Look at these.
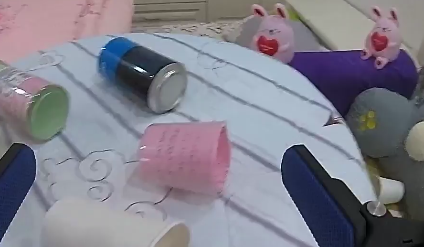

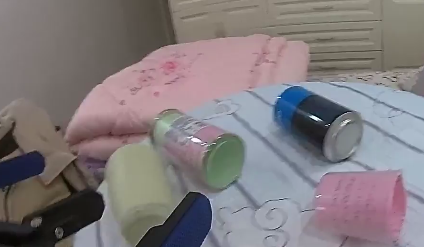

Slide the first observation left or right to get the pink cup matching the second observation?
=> Right
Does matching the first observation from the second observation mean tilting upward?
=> No
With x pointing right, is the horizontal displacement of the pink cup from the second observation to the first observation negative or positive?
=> Negative
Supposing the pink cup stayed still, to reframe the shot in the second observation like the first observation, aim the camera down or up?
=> Down
